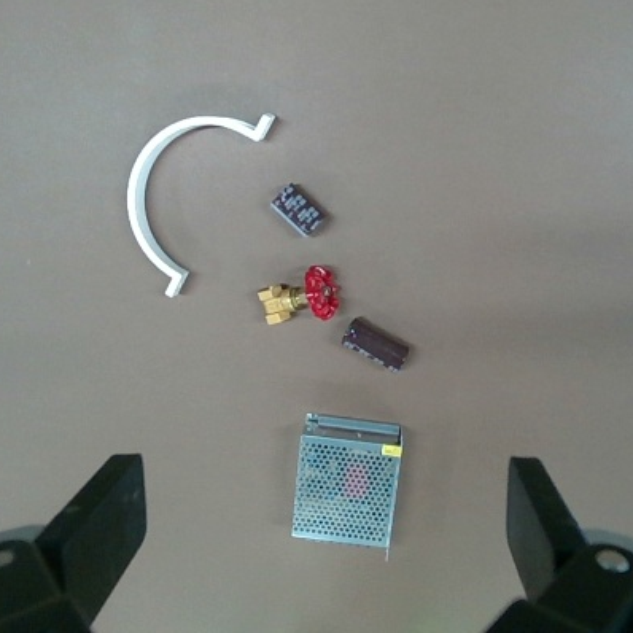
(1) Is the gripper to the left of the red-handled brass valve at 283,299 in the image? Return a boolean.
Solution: False
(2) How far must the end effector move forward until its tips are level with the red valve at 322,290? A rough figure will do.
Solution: The along-axis distance from the fingertips to the red valve at 322,290 works out to 41 cm.
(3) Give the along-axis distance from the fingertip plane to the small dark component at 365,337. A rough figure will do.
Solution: The small dark component at 365,337 lies ahead of the gripper tips, along the gripper axis, by 43 cm.
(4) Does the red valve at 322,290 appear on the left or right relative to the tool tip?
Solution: To grasp the red valve at 322,290, the jaws have to slide left.
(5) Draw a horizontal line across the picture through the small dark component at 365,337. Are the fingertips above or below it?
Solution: The fingertips appear below the small dark component at 365,337 in the picture.
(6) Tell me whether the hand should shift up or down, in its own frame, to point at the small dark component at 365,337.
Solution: In the gripper frame, the vertical direction toward the small dark component at 365,337 is down.
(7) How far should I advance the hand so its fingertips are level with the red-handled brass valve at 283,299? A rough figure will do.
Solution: The fingertips would draw even with the red-handled brass valve at 283,299 after a forward move of 43 cm.
